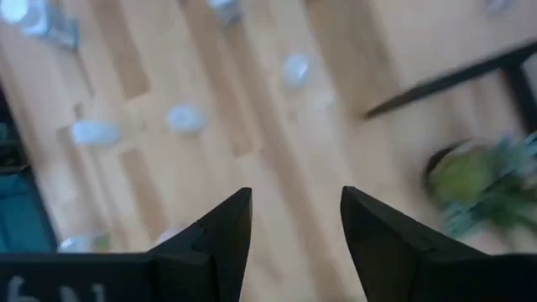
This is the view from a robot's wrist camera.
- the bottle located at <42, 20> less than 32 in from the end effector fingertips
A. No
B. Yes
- B
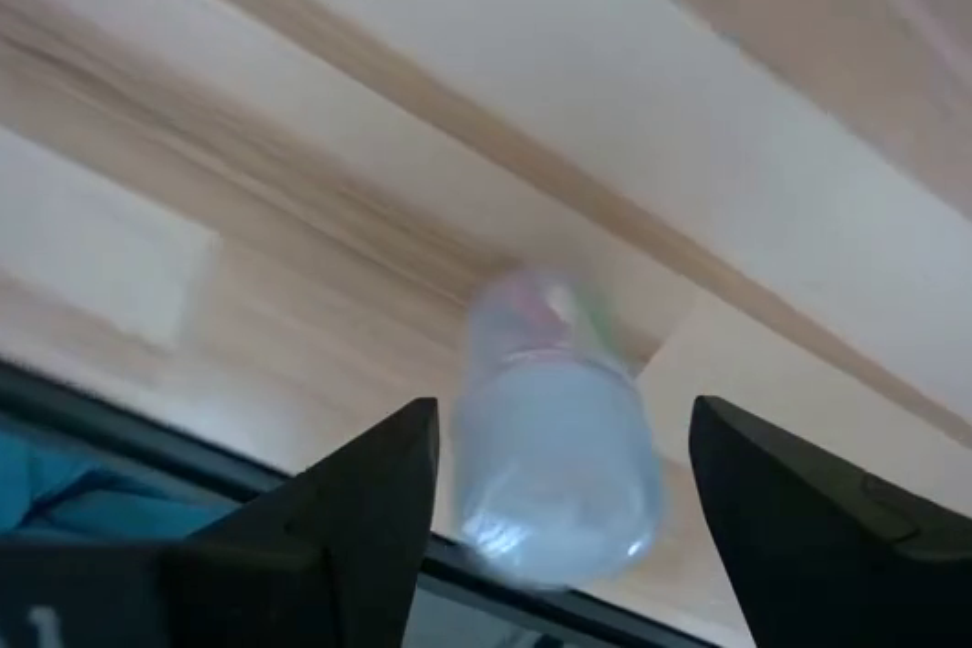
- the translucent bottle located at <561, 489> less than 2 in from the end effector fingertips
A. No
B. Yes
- B
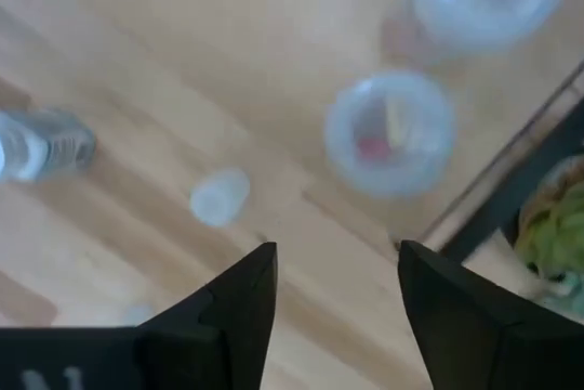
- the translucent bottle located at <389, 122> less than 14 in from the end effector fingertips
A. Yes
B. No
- A
